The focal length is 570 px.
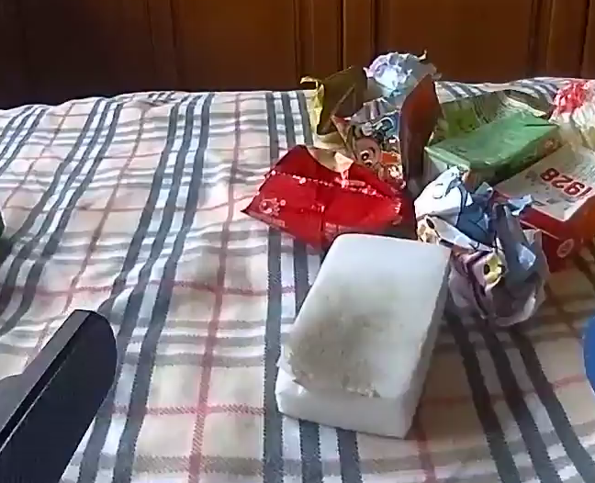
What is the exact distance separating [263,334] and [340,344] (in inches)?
2.38

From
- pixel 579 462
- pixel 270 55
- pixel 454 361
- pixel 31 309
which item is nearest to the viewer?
pixel 579 462

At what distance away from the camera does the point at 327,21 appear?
1.03m

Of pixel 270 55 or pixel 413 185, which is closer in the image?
pixel 413 185

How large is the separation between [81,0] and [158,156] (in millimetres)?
1040

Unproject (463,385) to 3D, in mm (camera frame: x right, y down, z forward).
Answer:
(58, 53, 198)

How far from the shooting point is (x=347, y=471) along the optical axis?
0.569 feet

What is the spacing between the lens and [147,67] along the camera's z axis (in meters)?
1.23

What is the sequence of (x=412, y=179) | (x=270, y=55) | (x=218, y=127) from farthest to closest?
1. (x=270, y=55)
2. (x=218, y=127)
3. (x=412, y=179)

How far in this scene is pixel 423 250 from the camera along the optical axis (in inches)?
8.07

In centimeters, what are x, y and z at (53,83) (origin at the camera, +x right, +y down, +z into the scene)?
(-63.4, -38.2, 135.4)

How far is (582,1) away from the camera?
839 mm

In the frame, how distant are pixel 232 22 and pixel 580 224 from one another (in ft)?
3.27

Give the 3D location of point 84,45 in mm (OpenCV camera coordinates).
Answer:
(-521, -448, 1262)

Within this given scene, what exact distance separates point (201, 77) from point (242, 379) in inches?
42.41

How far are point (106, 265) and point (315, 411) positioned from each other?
0.14 m

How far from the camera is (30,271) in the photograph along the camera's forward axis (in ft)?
0.89

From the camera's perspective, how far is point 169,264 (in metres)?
0.27

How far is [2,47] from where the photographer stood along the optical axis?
1.27 metres

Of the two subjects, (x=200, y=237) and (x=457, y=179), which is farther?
(x=200, y=237)

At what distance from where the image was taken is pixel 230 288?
0.26 metres

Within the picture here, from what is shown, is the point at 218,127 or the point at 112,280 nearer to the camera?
the point at 112,280

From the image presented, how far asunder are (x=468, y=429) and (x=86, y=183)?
274 millimetres
